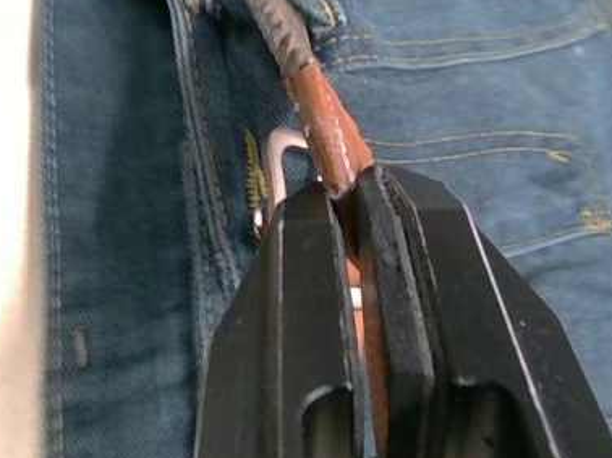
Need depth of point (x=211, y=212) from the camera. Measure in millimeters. 172 mm
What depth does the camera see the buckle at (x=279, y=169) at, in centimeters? 17.0 cm
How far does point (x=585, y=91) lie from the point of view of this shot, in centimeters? 27.9 cm
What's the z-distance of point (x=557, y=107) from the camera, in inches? 10.4 in
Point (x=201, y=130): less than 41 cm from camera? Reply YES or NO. YES
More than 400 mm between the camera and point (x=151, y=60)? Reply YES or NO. NO
